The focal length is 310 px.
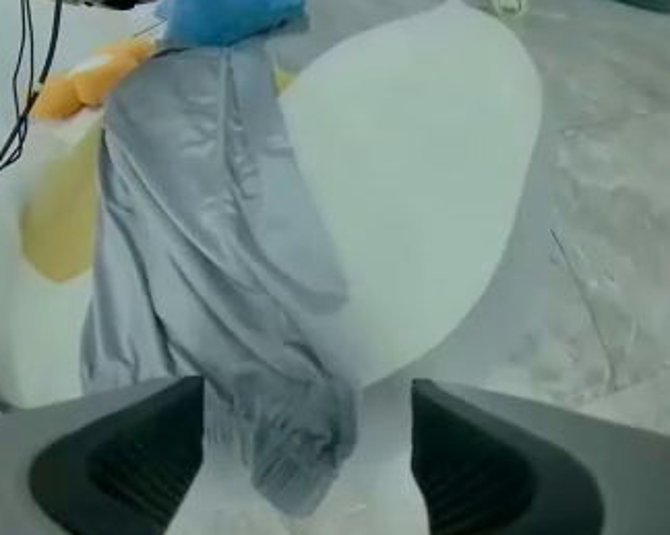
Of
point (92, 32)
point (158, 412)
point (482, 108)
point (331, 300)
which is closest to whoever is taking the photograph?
point (158, 412)

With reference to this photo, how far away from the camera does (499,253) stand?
0.554ft

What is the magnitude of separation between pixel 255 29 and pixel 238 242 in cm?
39.4

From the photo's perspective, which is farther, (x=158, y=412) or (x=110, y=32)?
(x=110, y=32)

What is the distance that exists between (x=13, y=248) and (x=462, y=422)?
506mm

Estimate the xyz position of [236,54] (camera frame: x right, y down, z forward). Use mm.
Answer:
(-112, -251, 308)

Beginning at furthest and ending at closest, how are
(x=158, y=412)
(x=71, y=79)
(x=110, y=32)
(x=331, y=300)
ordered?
(x=110, y=32) > (x=71, y=79) > (x=331, y=300) > (x=158, y=412)

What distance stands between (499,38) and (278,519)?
0.565 meters

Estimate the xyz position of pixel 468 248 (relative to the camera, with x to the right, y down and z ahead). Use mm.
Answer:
(75, -9, 171)

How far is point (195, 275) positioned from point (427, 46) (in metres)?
0.295

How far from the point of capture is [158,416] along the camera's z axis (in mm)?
63

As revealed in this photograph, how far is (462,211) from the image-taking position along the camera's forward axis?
18.1 cm

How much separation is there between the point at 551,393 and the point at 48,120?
979 mm

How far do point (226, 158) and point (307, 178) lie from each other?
0.069m

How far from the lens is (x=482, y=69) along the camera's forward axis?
229mm

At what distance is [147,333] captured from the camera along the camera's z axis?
0.184 meters

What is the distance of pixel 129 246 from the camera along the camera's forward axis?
21.4cm

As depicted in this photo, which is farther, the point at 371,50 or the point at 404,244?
the point at 371,50

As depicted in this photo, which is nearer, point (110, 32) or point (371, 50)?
point (371, 50)

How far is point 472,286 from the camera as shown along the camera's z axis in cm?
16.4

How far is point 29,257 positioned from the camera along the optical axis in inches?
11.04

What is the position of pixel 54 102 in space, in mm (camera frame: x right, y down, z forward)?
(-527, -306, 406)

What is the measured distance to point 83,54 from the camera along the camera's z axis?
0.925 m
